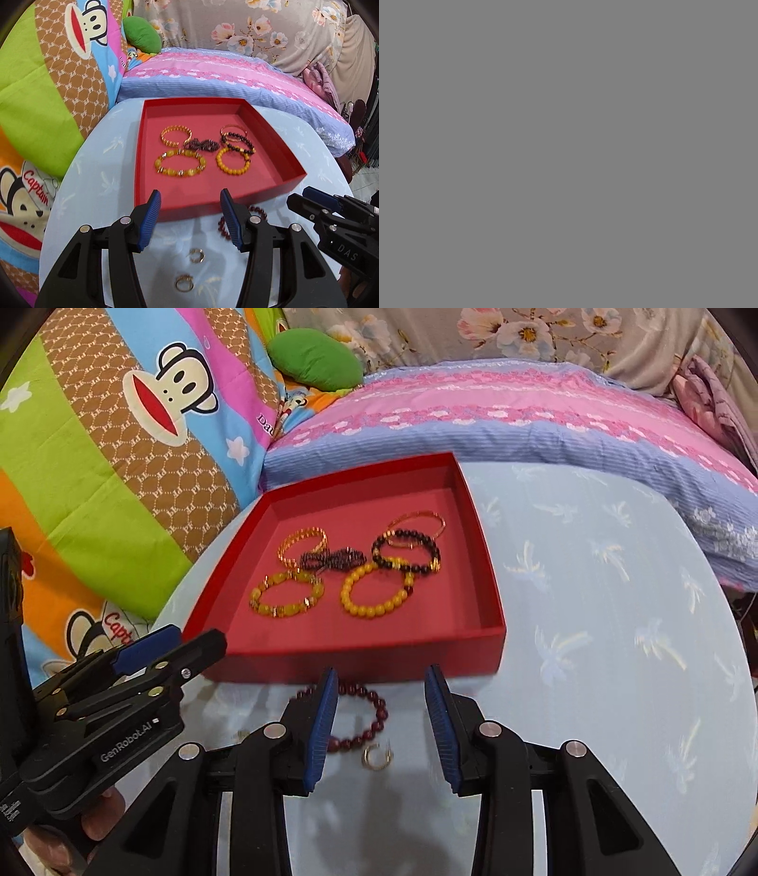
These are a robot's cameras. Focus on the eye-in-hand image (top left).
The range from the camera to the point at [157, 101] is 29.4cm.
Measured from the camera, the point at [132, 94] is 43.8cm away.
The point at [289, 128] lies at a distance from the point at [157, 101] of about 35.9cm.
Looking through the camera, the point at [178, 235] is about 15.9cm away.
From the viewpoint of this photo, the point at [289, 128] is 34.1cm away.
